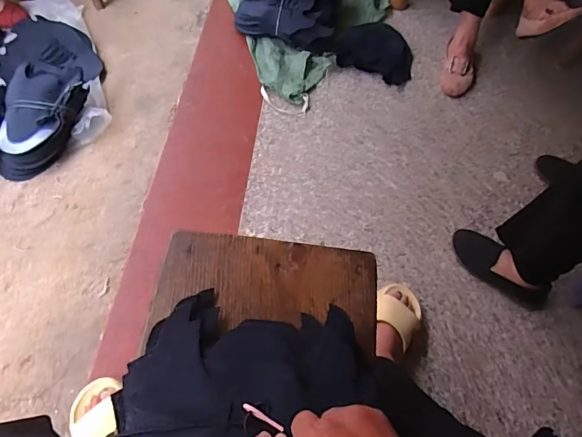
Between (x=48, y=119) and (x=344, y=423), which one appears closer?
(x=344, y=423)

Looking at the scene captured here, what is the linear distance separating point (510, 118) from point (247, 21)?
804 mm

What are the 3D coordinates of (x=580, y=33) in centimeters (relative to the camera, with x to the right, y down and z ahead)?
(87.0, -55.6, 130.6)

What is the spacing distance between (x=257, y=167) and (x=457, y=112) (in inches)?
23.65

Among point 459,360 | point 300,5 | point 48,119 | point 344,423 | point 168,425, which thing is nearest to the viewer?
point 344,423

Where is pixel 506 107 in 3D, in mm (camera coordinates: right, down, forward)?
(624, -322, 1257)

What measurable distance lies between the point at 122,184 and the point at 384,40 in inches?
32.84

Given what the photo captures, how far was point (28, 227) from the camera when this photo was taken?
975 mm

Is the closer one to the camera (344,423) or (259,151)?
(344,423)

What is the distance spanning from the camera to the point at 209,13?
131.0cm

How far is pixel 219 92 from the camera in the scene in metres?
1.16

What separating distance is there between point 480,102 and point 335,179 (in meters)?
0.53

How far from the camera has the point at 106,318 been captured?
86.0 centimetres

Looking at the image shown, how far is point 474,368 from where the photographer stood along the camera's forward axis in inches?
33.33

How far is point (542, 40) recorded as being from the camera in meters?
1.34

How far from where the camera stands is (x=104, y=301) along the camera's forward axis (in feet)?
2.87

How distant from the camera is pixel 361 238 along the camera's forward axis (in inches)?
38.06

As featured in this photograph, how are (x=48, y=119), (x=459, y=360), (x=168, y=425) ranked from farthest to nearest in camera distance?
(x=48, y=119), (x=459, y=360), (x=168, y=425)

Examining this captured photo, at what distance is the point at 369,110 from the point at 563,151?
0.54m

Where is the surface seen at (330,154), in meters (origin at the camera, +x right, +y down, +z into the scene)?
(0.101, -0.162, 1.103)

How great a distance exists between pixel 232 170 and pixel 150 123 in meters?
0.26

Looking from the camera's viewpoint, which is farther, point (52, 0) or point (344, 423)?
point (52, 0)

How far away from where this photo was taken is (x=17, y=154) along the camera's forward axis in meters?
1.02
